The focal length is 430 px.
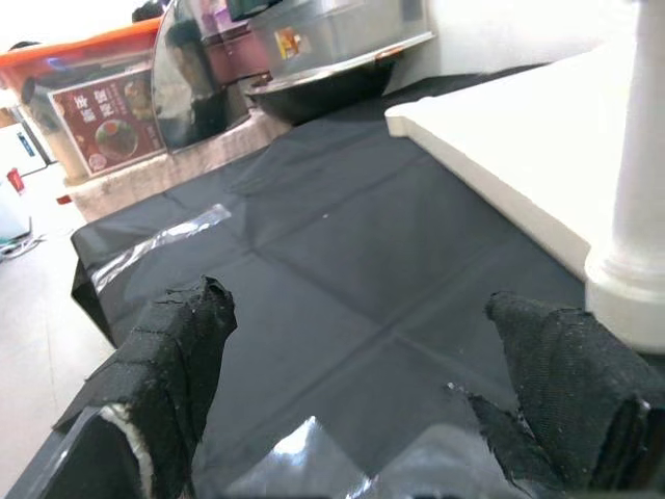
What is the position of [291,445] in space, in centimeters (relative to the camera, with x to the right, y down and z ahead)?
(-2.4, 10.1, 21.8)

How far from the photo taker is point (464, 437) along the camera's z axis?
19.8cm

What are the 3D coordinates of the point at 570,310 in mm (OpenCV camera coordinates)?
(45, 12, 81)

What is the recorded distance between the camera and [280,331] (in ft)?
0.985

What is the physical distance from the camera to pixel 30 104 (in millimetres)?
869

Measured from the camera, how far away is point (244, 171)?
0.670 m

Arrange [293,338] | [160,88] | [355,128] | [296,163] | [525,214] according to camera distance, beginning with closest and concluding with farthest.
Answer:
[293,338]
[525,214]
[296,163]
[355,128]
[160,88]

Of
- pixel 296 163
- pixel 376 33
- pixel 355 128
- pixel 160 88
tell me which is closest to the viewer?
pixel 296 163

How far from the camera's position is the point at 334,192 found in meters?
0.496

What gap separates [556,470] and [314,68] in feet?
2.817

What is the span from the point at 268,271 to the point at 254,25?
29.19 inches

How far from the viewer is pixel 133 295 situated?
0.401 meters

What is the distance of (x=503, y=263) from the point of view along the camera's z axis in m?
0.303

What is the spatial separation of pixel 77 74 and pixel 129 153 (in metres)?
0.182

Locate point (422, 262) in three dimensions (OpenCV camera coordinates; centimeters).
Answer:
(6.6, 1.1, 33.0)

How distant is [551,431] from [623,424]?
19mm

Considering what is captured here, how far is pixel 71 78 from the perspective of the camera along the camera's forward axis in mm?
878

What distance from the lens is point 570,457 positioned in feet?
0.238

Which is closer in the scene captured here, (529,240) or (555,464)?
(555,464)

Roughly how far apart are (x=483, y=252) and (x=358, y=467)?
189mm

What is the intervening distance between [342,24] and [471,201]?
534 millimetres

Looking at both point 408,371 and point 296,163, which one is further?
point 296,163

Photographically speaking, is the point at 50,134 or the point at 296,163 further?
the point at 50,134
